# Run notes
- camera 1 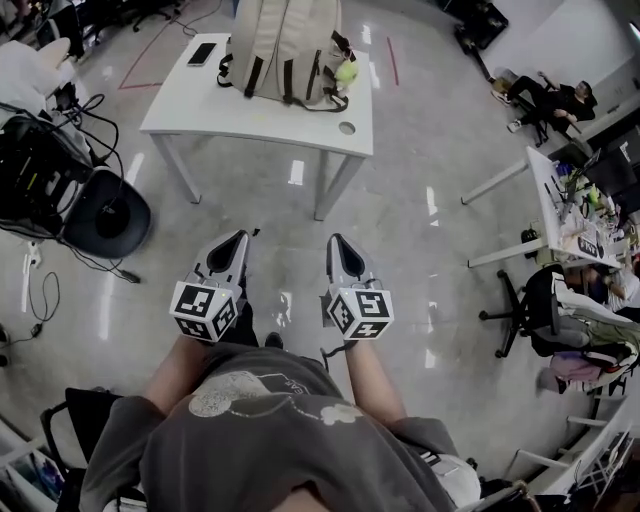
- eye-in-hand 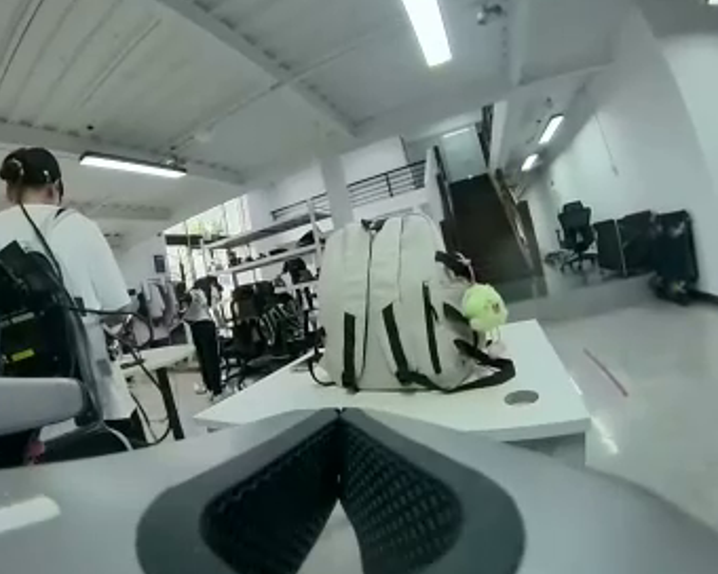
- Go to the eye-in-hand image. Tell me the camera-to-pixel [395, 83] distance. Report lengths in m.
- That's 2.99 m.
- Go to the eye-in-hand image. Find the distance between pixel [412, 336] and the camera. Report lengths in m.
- The depth is 0.63 m.
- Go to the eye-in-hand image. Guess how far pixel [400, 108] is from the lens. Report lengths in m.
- Approximately 3.50 m.
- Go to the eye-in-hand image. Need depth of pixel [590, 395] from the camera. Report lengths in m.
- 1.76 m, roughly.
